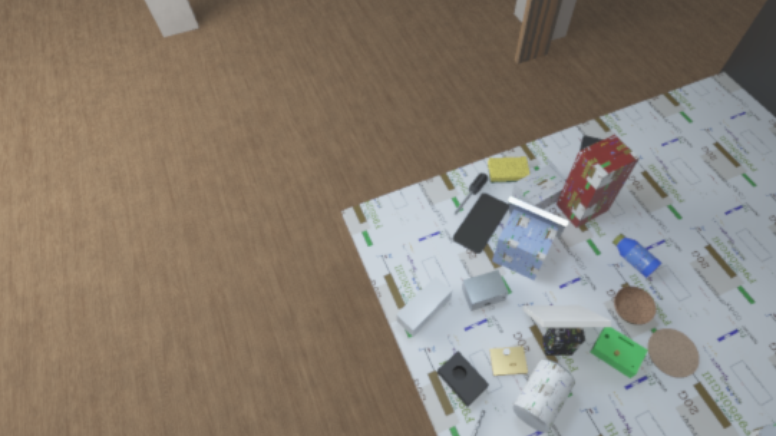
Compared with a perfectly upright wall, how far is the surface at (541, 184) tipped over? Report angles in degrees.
90

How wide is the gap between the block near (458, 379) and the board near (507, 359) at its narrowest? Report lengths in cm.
2.3

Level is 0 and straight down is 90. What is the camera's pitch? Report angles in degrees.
58

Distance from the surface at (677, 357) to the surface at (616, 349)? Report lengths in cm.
13.4

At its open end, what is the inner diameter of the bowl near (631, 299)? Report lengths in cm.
8.1

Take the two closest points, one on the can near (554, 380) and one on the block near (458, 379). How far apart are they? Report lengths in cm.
5.6

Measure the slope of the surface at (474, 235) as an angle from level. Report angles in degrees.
0

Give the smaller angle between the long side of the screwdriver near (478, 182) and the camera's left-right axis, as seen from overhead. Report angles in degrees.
53

